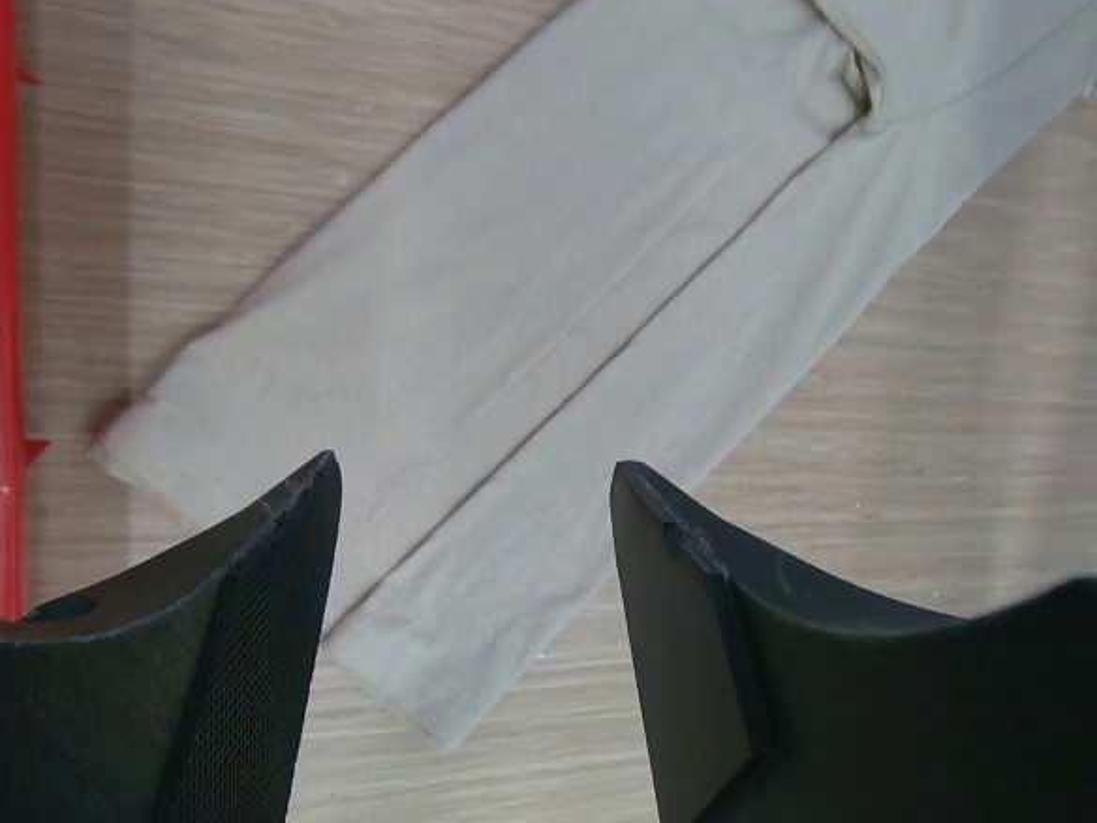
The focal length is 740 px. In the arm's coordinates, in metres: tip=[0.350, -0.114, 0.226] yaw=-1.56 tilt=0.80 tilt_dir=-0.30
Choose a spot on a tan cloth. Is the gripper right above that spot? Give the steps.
Tan cloth: pixel (615, 254)
Spot straight below the gripper: (349, 363)
Error right in the picture ~ 0.138 m
Error up in the picture ~ 0.053 m
Picture right, in the arm's axes = (cos(yaw), sin(yaw)) = (cos(-1.56), sin(-1.56)) = (0.011, -1.000)
Picture up, in the arm's axes = (-sin(yaw), cos(yaw)) = (1.000, 0.011)
Move = error right * picture right + error up * picture up = 0.138 * (0.011, -1.000) + 0.053 * (1.000, 0.011) = (0.055, -0.137) m
Target = tip + move = (0.350, -0.114) + (0.055, -0.137) = (0.405, -0.251) m
Distance to move = sqrt(0.055**2 + (-0.137)**2) = 0.148 m
Lined up (within 0.02 m)? 0.148 >= 0.02, so no
